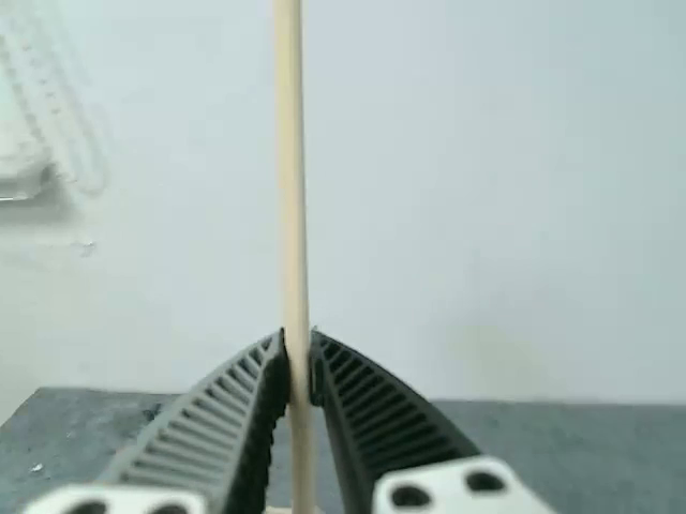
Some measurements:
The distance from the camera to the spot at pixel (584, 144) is 14.4 inches.
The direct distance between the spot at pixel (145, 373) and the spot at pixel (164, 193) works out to 8.3 inches.
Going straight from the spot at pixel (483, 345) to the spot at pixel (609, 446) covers 5.1 inches.
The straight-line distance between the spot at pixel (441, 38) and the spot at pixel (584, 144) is 5.3 inches.
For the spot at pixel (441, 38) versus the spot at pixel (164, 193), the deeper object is the spot at pixel (164, 193).
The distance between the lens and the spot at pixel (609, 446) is 16.4 inches.
